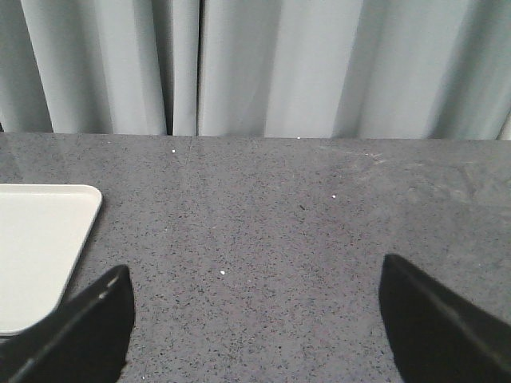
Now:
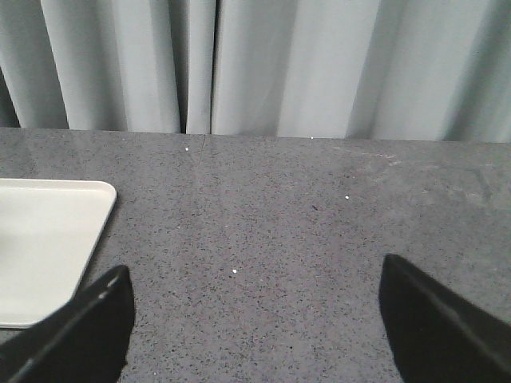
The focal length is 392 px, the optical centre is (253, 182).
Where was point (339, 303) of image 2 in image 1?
[327, 302]
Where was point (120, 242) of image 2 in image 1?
[107, 246]
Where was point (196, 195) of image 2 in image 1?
[184, 196]
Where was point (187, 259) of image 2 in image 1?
[174, 262]
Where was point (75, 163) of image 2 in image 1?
[60, 167]
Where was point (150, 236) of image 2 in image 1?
[137, 239]
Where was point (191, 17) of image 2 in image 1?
[175, 19]
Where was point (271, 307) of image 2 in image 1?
[259, 308]
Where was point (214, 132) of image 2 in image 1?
[201, 134]
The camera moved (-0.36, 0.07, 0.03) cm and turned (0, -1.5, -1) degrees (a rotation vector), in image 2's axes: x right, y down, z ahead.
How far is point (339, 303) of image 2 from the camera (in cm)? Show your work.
In image 1: (327, 302)
Lens distortion: small
Corrected for the turn = (327, 302) rotated by (0, 1.5, 1) degrees = (336, 304)
Shift in x = 336 - 339 = -3 px, too small to triangulate
Depth by eye ~ 40.9 cm
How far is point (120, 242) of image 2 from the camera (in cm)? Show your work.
In image 1: (107, 246)
Lens distortion: small
Corrected for the turn = (107, 246) rotated by (0, 1.5, 1) degrees = (117, 243)
Shift in x = 117 - 120 = -3 px, too small to triangulate
Depth by eye ~ 46.5 cm
